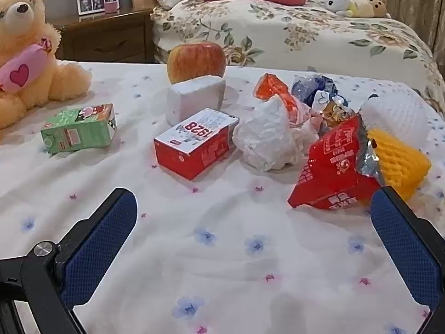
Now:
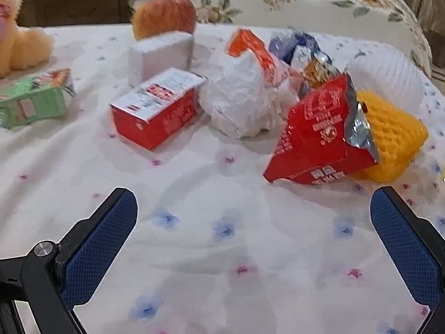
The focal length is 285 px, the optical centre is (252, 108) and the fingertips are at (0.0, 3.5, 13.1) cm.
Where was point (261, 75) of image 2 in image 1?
[286, 117]
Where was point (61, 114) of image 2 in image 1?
[106, 144]
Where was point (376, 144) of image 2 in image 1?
[383, 174]
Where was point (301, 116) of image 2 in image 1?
[320, 151]
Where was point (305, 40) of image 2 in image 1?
[324, 84]
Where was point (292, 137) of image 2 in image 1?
[313, 168]
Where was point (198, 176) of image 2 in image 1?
[232, 202]
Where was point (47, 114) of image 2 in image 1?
[92, 144]
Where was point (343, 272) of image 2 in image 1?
[355, 281]
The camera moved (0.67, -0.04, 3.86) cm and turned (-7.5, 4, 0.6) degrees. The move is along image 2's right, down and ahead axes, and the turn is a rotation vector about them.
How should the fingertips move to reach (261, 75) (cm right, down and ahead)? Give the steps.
In image 1: (286, 117)
Lens distortion: small
With the camera's turn undone = (286, 117) rotated by (7.5, -4, -0.6) degrees = (266, 79)
Parallax in x = 266 - 261 = 5 px, too small to triangulate
Depth ≈ 22.8 cm
Right of the camera = (x - centre x) * depth / focal length = (261 - 252) * 22.8 / 285 = 0.7 cm
Down from the camera = (y - centre y) * depth / focal length = (75 - 108) * 22.8 / 285 = -2.6 cm
From the fingertips = (right, down, depth) - fingertips = (0.7, -2.6, 22.8) - (0.0, 3.5, 13.1) = (0.7, -6.1, 9.7) cm
Is that point where the fingertips would close? no
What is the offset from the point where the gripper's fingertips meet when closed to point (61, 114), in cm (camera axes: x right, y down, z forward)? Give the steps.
In image 1: (106, 144)
Lens distortion: too large to triangulate
Depth ≈ 23.2 cm
Right of the camera ≈ -18.5 cm
Down from the camera ≈ 0.6 cm
From the fingertips = (right, down, depth) - fingertips = (-18.5, 0.6, 23.2) - (0.0, 3.5, 13.1) = (-18.5, -2.9, 10.1) cm
Is that point where the fingertips would close? no
